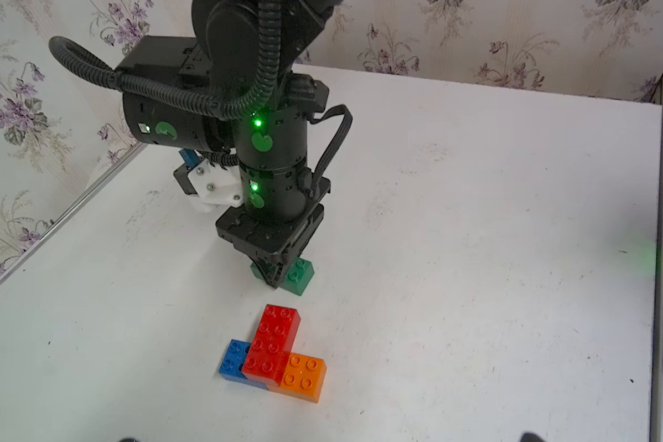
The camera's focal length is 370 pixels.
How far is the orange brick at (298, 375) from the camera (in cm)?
31.6
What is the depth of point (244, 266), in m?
0.442
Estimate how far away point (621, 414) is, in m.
0.293
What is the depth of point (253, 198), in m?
0.300
